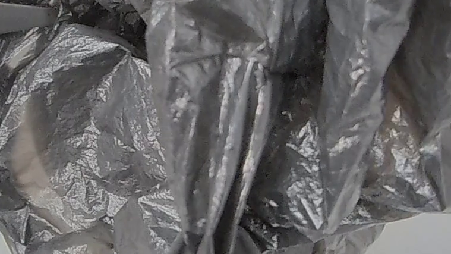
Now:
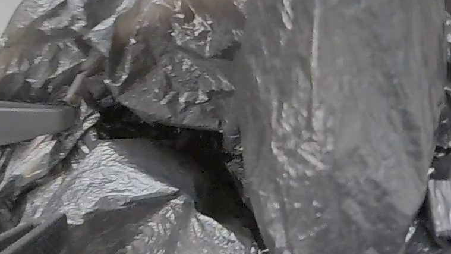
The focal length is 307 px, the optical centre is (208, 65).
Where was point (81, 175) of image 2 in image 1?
[54, 46]
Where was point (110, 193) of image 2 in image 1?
[73, 53]
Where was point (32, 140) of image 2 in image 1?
[24, 33]
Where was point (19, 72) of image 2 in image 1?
out of view
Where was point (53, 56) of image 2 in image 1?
out of view
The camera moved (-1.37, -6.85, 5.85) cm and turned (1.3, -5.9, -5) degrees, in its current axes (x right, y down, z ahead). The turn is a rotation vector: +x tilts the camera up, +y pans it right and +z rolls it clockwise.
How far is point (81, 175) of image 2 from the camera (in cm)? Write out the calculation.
Match in image 1: (54, 46)
Lens distortion: too large to triangulate
Estimated depth: about 13.8 cm
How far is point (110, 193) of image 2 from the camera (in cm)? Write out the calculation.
Match in image 1: (73, 53)
Lens distortion: too large to triangulate
Estimated depth: about 13.1 cm
